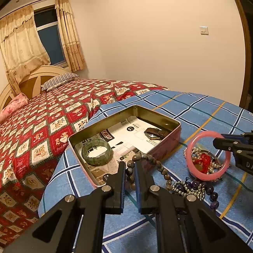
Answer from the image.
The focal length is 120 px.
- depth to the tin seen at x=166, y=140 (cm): 19.8
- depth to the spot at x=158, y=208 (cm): 5.8
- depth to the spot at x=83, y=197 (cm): 6.7
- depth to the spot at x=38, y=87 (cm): 157.0
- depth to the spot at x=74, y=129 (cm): 38.7
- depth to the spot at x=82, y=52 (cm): 190.8
